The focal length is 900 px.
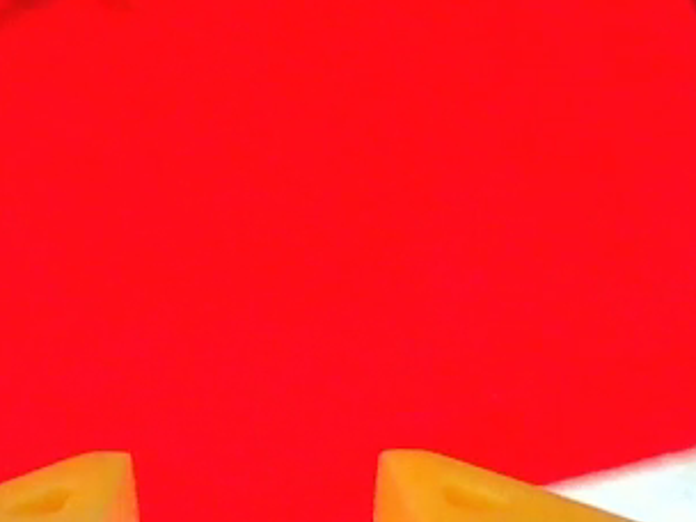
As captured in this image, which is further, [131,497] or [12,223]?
[12,223]

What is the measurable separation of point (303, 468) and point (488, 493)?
0.115 meters

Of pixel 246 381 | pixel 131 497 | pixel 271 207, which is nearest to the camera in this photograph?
pixel 131 497

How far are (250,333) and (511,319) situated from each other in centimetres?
5.0

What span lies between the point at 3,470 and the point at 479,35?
0.147 meters

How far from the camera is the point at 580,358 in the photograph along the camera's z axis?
173mm

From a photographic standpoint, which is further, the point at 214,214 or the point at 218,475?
the point at 218,475

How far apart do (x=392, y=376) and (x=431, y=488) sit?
9.6 cm

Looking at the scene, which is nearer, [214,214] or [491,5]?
[491,5]

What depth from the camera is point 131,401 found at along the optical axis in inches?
7.56

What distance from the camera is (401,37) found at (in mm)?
147

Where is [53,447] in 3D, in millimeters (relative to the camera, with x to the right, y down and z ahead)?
(-67, 42, 202)

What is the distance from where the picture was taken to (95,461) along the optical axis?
0.087 metres

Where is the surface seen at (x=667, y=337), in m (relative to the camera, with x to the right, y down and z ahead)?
(0.056, 0.013, 0.169)

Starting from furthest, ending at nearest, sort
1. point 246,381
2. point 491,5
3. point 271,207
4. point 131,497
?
point 246,381 > point 271,207 > point 491,5 > point 131,497

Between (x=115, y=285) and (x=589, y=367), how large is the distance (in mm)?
91

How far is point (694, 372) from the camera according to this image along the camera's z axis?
0.171m

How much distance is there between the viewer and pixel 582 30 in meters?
0.143

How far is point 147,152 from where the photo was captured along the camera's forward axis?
0.162 metres

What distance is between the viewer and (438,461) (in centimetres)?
9.0

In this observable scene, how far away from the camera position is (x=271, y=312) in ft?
0.579

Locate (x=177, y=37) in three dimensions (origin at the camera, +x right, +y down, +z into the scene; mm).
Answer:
(-29, -39, 151)

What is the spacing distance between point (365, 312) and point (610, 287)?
0.143 ft
